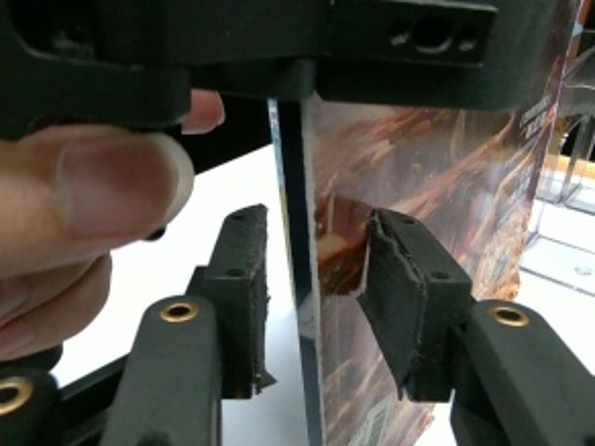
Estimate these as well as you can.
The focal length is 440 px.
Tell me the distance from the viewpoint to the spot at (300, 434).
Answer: 20.7 centimeters
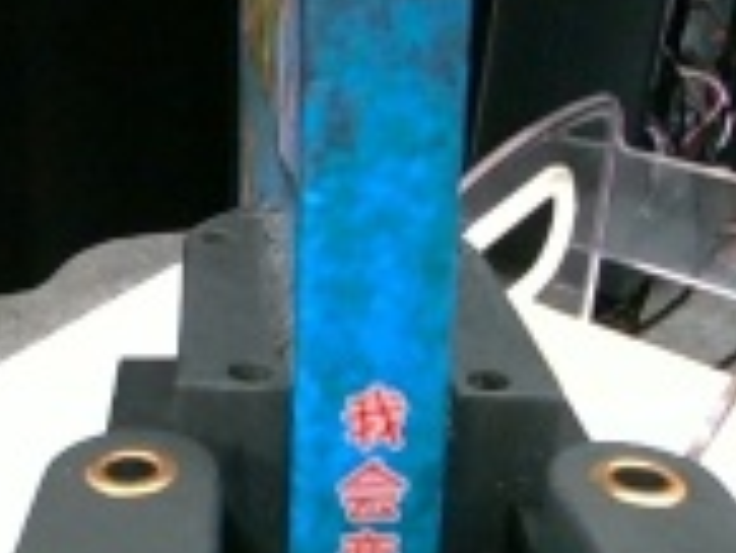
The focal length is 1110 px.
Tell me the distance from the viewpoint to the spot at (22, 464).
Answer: 40.8 centimeters
